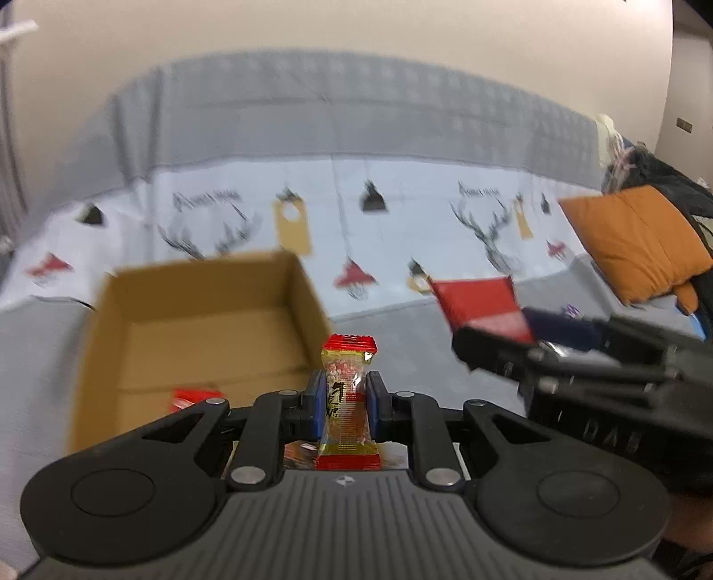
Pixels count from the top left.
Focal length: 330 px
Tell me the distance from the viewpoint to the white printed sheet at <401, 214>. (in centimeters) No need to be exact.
67 cm.

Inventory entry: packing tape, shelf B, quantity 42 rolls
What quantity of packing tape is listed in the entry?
42 rolls

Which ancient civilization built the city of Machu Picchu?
The Inca civilization built Machu Picchu.

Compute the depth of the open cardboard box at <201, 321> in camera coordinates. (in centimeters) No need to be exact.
47 cm.

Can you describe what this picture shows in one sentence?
A black gripper holds a small red and gold packet in front of an open cardboard box on grey fabric, with a second gripper-like device, an orange cushion and a white cloth printed with lamps and deer heads also in view.

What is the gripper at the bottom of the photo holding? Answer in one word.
Packet

